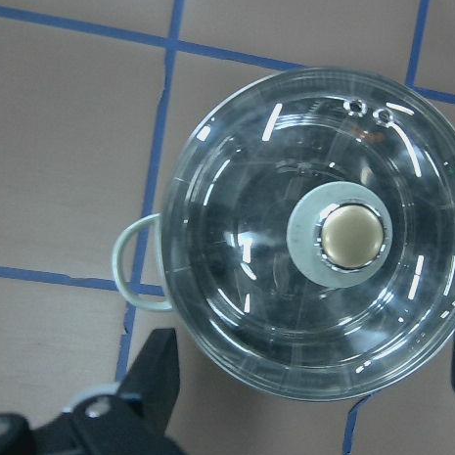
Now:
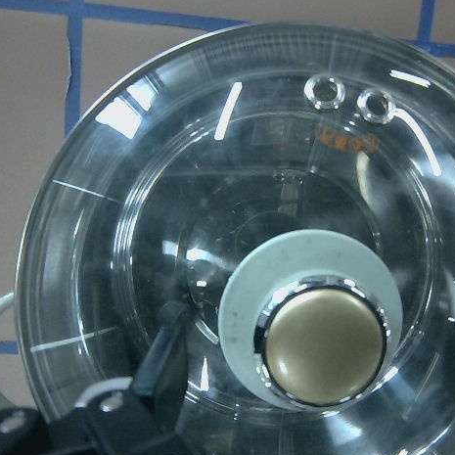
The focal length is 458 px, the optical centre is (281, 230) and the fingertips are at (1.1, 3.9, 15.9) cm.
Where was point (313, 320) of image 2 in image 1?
[348, 220]
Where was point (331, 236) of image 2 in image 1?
[354, 185]
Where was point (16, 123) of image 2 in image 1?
[120, 120]
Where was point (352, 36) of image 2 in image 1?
[370, 77]
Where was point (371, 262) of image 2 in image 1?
[377, 198]
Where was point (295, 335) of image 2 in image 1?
[337, 228]
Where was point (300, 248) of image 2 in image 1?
[338, 190]
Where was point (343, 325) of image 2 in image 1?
[365, 222]
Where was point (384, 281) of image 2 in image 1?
[383, 210]
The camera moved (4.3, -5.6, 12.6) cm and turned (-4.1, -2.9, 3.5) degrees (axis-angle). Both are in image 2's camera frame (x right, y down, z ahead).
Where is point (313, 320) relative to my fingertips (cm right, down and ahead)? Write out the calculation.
Match in image 1: (348, 220)
Lens distortion: small
With the camera's turn undone = (348, 220) rotated by (4.1, 2.9, -3.5) degrees = (370, 182)
Disparity in y = 182 - 320 = -138 px
Pixels from centre = 182 - 230 = -48 px
Depth = (focal length × move down - pixels from centre × move ahead) / disparity = (458 × (-5.6) - (-48) × 12.6) / (-138) = (-2564.8 - (-604.8)) / (-138) = -1960 / (-138) = 14.2 cm
Right of the camera = (x - centre x) × depth / focal length = (313 - 281) × 14.2 / 458 = 1.0 cm
Down from the camera = (y - centre y) × depth / focal length = (320 - 230) × 14.2 / 458 = 2.8 cm
Offset = (right, down, depth) - fingertips = (1.0, 2.8, 14.2) - (1.1, 3.9, 15.9) = (-0.1, -1.1, -1.7) cm
Would the fingertips close on that exact spot? maybe
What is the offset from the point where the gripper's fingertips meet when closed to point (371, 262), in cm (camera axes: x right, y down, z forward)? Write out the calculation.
Match in image 1: (377, 198)
Lens distortion: small
With the camera's turn undone = (377, 198) rotated by (4.1, 2.9, -3.5) degrees = (399, 158)
Disparity in y = 158 - 262 = -104 px
Pixels from centre = 158 - 230 = -72 px
Depth = (focal length × move down - pixels from centre × move ahead) / disparity = (458 × (-5.6) - (-72) × 12.6) / (-104) = (-2564.8 - (-907.2)) / (-104) = -1657.6 / (-104) = 15.9 cm
Right of the camera = (x - centre x) × depth / focal length = (371 - 281) × 15.9 / 458 = 3.1 cm
Down from the camera = (y - centre y) × depth / focal length = (262 - 230) × 15.9 / 458 = 1.1 cm
Offset = (right, down, depth) - fingertips = (3.1, 1.1, 15.9) - (1.1, 3.9, 15.9) = (2.0, -2.8, 0.0) cm
Would the fingertips close on that exact spot? no
